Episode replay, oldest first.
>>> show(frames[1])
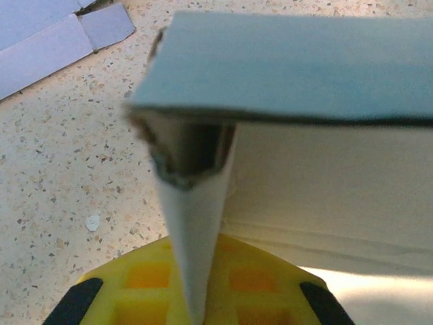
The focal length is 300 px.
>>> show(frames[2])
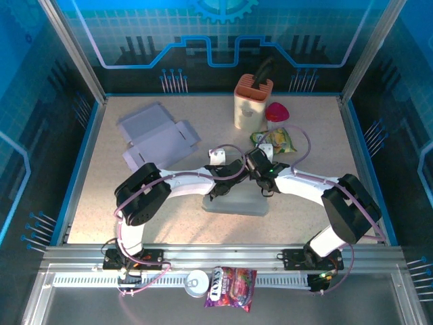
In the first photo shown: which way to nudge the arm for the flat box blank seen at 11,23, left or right left
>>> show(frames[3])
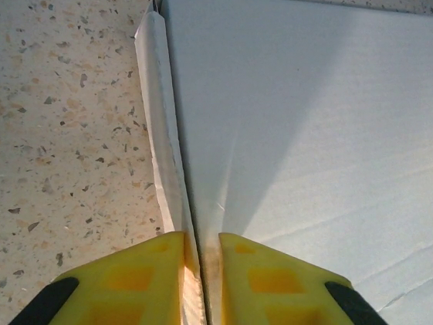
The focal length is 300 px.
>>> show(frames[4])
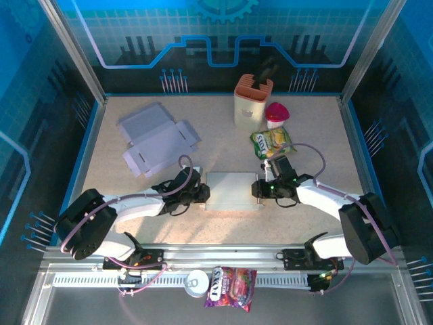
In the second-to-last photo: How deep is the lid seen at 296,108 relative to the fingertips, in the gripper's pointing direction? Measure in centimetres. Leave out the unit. 4.0
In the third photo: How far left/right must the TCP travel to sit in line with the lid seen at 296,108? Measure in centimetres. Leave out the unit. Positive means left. -3.6
